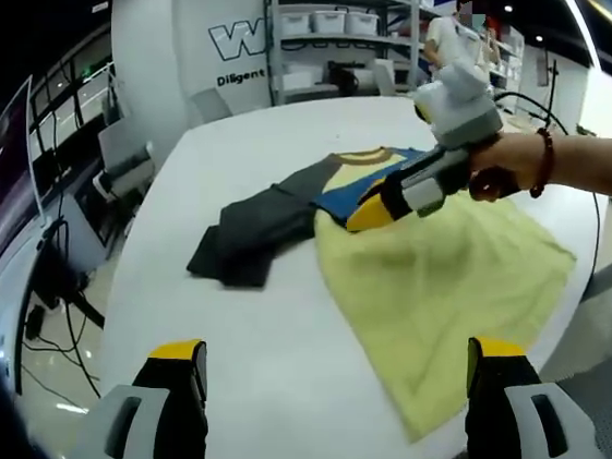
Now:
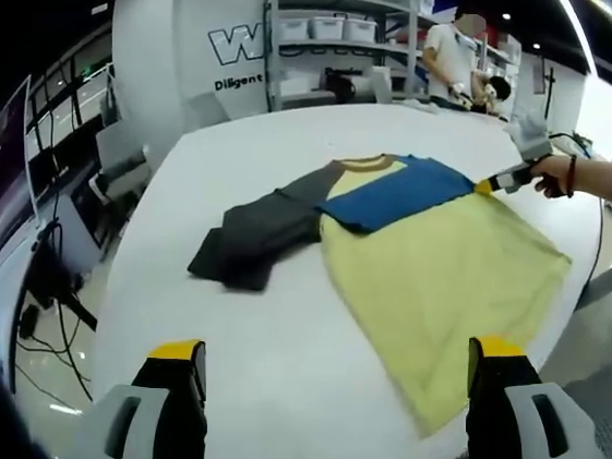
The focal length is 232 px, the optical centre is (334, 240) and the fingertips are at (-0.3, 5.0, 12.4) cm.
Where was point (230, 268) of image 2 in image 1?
[228, 266]
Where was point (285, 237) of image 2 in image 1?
[281, 232]
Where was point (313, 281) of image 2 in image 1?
[308, 278]
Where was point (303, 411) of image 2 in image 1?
[301, 410]
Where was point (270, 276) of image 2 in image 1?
[269, 272]
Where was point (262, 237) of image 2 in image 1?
[258, 233]
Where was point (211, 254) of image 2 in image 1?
[209, 252]
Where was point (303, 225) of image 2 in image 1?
[299, 219]
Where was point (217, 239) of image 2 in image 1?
[214, 237]
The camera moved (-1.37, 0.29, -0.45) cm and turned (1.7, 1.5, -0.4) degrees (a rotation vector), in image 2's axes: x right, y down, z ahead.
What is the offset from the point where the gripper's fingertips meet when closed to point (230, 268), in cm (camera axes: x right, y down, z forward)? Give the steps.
Same point in image 1: (228, 266)
Lens distortion: too large to triangulate
Estimated depth ~ 23.8 cm
Right of the camera ~ -11.5 cm
Down from the camera ~ 3.2 cm
From the fingertips = (right, down, depth) - fingertips = (-11.5, 3.2, 23.8) - (-0.3, 5.0, 12.4) = (-11.2, -1.8, 11.4) cm
Is that point where the fingertips would close? no
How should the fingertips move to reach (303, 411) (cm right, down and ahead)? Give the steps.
Same point in image 1: (301, 410)
Lens distortion: too large to triangulate
Estimated depth ~ 14.0 cm
Right of the camera ~ -2.3 cm
Down from the camera ~ 13.0 cm
From the fingertips = (right, down, depth) - fingertips = (-2.3, 13.0, 14.0) - (-0.3, 5.0, 12.4) = (-2.0, 8.0, 1.6) cm
Is that point where the fingertips would close? no
